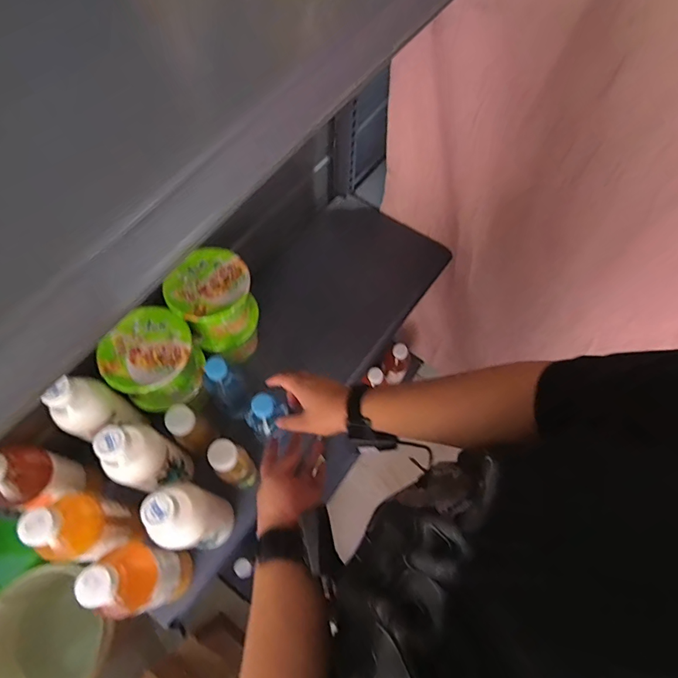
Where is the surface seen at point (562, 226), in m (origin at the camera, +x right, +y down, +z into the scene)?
(0.418, -0.210, 0.817)

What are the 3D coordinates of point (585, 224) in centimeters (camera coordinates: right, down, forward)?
(44.7, -20.8, 79.3)

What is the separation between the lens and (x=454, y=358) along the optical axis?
1396 mm

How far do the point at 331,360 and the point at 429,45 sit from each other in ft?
2.158

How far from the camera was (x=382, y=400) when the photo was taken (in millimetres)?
556

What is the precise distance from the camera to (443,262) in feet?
3.353

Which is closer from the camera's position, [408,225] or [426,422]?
[426,422]

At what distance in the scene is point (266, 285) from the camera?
103.6 centimetres

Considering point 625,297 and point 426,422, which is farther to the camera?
point 625,297

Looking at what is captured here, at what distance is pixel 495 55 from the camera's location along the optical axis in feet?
2.060

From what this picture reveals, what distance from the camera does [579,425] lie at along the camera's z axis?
14.38 inches

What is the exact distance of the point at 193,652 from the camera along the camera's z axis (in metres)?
1.001

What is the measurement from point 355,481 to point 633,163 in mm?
1121

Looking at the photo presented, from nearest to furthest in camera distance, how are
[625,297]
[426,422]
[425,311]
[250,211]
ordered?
1. [426,422]
2. [625,297]
3. [250,211]
4. [425,311]

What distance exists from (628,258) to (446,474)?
1.939 feet

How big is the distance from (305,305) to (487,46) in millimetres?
622

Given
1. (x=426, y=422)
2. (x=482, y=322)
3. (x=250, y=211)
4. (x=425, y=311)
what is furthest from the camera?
(x=425, y=311)

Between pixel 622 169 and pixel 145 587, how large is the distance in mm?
909

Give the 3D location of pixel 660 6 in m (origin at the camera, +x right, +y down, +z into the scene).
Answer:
(0.354, -0.367, 0.481)

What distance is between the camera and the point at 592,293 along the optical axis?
2.919ft

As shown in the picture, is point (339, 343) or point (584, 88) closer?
point (584, 88)

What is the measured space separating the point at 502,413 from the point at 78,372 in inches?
22.79

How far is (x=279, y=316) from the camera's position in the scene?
1.047m
